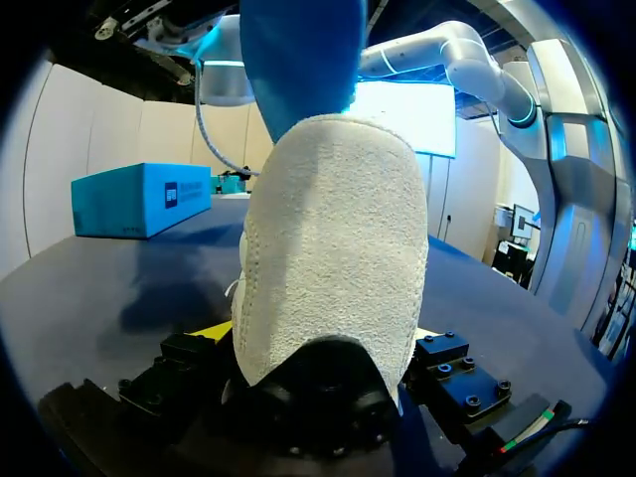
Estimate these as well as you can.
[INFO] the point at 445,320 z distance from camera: 6.4 inches.
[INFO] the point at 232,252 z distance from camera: 11.3 inches.
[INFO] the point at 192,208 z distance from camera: 19.4 inches.
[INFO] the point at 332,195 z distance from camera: 3.0 inches.
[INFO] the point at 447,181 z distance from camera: 78.8 inches.
